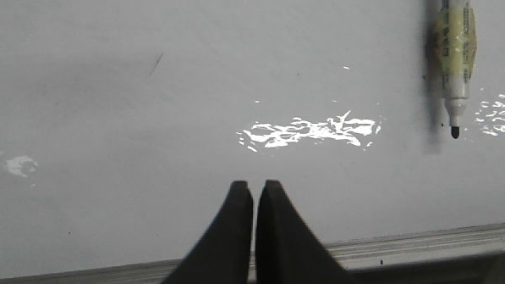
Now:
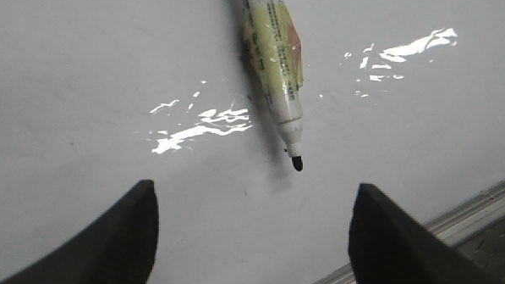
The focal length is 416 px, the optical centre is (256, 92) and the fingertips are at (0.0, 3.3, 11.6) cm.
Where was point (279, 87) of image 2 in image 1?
[457, 71]
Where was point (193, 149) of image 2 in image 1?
[370, 106]
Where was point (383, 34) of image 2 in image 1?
out of view
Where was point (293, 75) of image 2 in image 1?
[469, 66]
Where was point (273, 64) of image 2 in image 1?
[457, 53]
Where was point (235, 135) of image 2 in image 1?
[406, 103]
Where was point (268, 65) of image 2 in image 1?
[453, 53]
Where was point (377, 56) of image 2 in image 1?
out of view
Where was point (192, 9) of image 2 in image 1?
[398, 2]
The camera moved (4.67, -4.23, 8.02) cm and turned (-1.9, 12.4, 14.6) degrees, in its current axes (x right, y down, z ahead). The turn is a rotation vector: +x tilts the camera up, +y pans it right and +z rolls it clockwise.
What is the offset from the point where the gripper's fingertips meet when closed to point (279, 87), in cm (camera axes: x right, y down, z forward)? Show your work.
Match in image 1: (457, 71)
Lens distortion: small
With the camera's turn undone = (457, 71) rotated by (1.9, -12.4, -14.6) degrees = (344, 24)
Parallax in x = 344 − 279 = 65 px
Pixels from centre = 344 − 256 = 88 px
Depth = (focal length × move right − pixels from centre × move ahead) / parallax = (416 × 4.67 − 88 × 8.02) / 65 = (1942.72 − 705.76) / 65 = 1236.96 / 65 = 19.0 cm
Right of the camera = (x − centre x) × depth / focal length = (279 − 256) × 19.0 / 416 = 1.1 cm
Down from the camera = (y − centre y) × depth / focal length = (87 − 92) × 19.0 / 416 = -0.2 cm
Offset = (right, down, depth) − fingertips = (1.1, -0.2, 19.0) − (0.0, 3.3, 11.6) = (1.1, -3.5, 7.4) cm
Would closing now pinch that exact spot? no
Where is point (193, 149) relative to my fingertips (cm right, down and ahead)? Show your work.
Match in image 1: (370, 106)
Lens distortion: small
With the camera's turn undone = (370, 106) rotated by (1.9, -12.4, -14.6) degrees = (276, 75)
Parallax in x = 276 − 193 = 83 px
Pixels from centre = 276 − 256 = 20 px
Depth = (focal length × move right − pixels from centre × move ahead) / parallax = (416 × 4.67 − 20 × 8.02) / 83 = (1942.72 − 160.4) / 83 = 1782.32 / 83 = 21.5 cm
Right of the camera = (x − centre x) × depth / focal length = (193 − 256) × 21.5 / 416 = -3.3 cm
Down from the camera = (y − centre y) × depth / focal length = (149 − 92) × 21.5 / 416 = 2.9 cm
Offset = (right, down, depth) − fingertips = (-3.3, 2.9, 21.5) − (0.0, 3.3, 11.6) = (-3.3, -0.4, 9.9) cm
Would closing now pinch that exact spot? no
